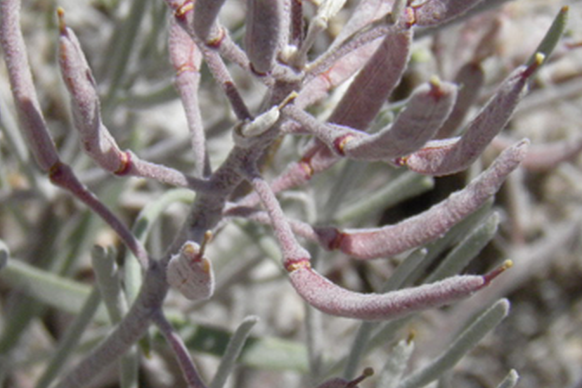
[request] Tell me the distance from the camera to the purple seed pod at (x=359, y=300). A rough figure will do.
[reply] ~4 in
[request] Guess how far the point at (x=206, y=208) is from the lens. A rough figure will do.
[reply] ~5 in
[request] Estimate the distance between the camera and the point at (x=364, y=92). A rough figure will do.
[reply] ~4 in
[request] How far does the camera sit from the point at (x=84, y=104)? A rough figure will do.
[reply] ~5 in
